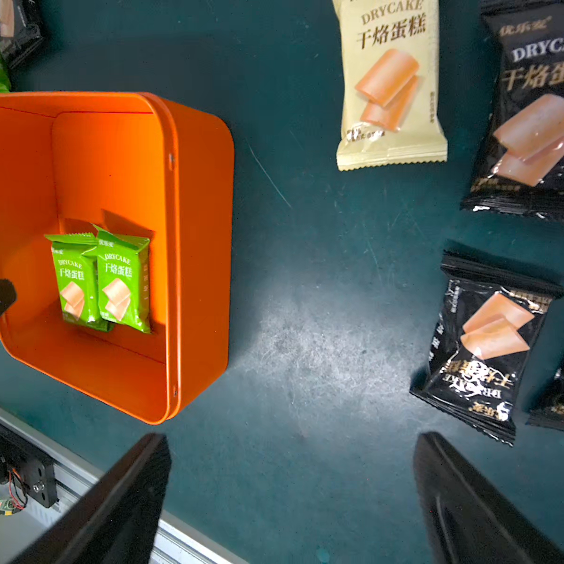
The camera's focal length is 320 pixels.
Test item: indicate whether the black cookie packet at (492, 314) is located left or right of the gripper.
right
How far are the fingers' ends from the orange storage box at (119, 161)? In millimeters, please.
248 millimeters
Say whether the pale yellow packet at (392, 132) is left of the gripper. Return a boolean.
false
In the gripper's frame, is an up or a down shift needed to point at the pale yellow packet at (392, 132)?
up
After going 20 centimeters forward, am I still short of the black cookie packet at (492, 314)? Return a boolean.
false
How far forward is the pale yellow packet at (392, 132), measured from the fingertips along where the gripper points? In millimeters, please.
113 millimeters
